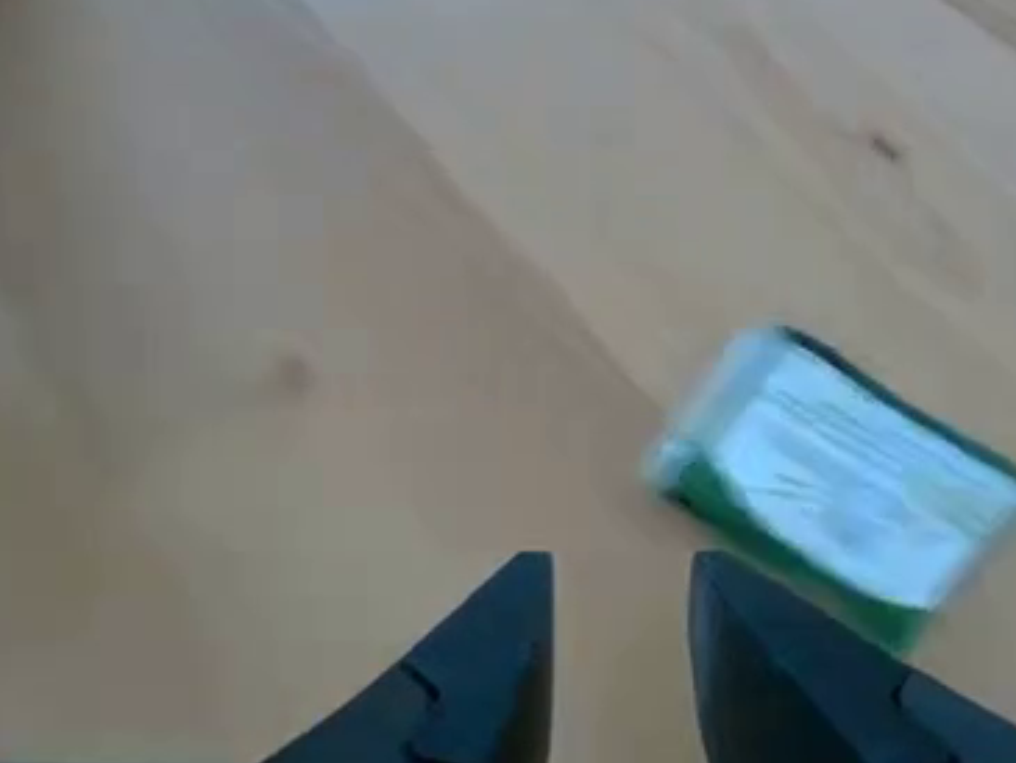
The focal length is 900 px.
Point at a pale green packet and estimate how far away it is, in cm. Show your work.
Position in the image: (839, 483)
Endpoints: (702, 385), (967, 569)
Apparent size = √((967 − 702)² + (569 − 385)²) = 323 px
Physical size ≈ 5.3 cm
Depth = focal length × physical size / apparent size = 900 × 5.3 / 323 = 14.8 cm
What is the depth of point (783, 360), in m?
0.160
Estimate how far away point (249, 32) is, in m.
0.213
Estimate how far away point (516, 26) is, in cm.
19.6
